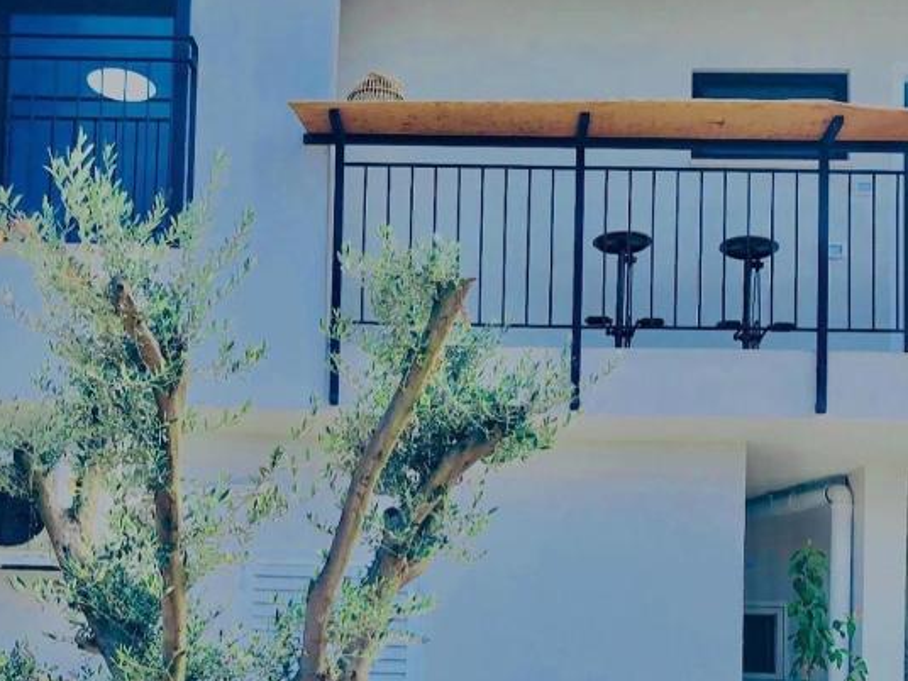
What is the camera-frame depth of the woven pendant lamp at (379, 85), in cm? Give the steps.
Edge pixels: (346, 95), (405, 95)
Actual span parallel to the image plane ≈ 30.2 cm
Span in the image = 405 - 346 = 59 px
Focal length ≈ 1390 px
Distance = focal length * actual span / span in the image = 1390 * 30.2 / 59 = 711.5 cm
